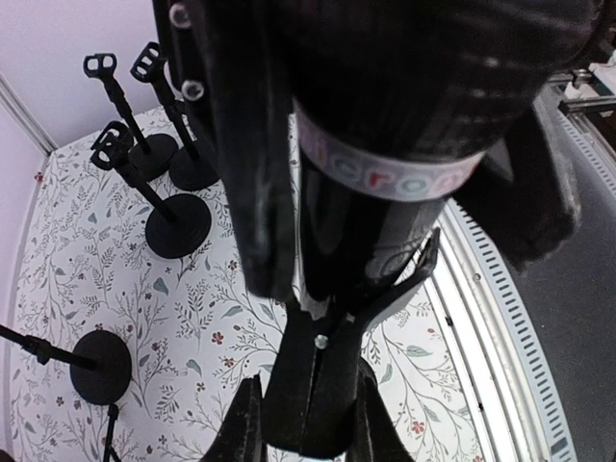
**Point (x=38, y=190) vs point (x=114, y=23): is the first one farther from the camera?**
Yes

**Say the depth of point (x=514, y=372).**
Maybe 33.1 cm.

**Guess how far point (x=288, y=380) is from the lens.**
Looks like 8.7 cm.

